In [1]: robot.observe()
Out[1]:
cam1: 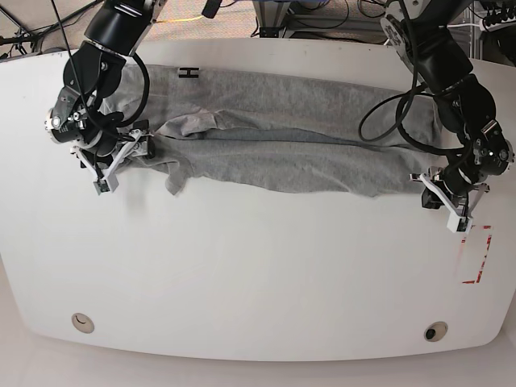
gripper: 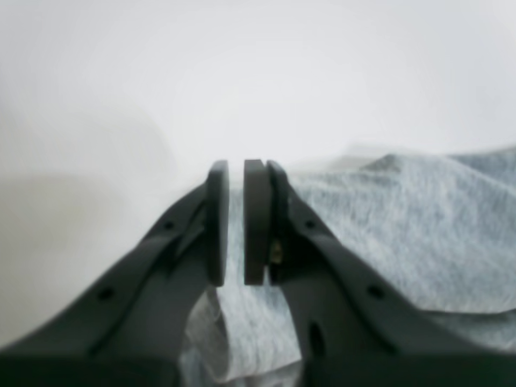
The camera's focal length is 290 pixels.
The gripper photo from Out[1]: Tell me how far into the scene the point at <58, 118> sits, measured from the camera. Around 7.2 in.
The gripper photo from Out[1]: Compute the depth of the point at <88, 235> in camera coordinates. Around 7.1 in.
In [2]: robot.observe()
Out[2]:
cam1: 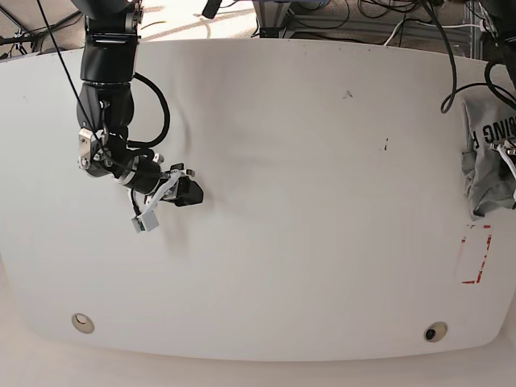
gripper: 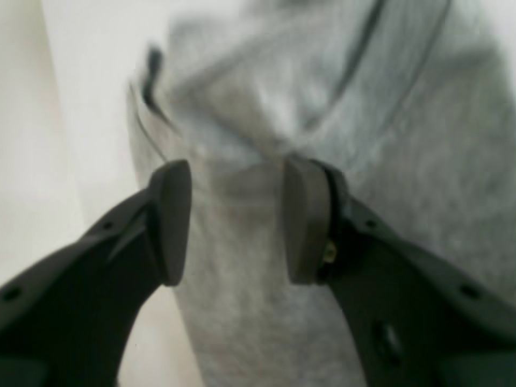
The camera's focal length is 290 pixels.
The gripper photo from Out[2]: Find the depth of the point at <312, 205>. Around 3.3 in.
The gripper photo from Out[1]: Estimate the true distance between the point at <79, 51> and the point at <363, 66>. Around 7.5 in.
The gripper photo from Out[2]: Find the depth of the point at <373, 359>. Around 3.0 in.
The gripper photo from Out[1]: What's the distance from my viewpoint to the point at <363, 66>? Around 7.9 in.
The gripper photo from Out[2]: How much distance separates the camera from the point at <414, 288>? Around 2.4 in.
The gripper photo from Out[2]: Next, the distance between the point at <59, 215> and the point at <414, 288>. Around 11.7 in.
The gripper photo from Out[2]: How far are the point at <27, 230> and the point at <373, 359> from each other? Around 12.6 in.
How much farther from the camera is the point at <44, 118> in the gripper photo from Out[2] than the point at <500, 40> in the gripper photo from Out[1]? 2.1 in.
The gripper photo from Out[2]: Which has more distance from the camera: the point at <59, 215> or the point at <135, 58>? The point at <59, 215>.
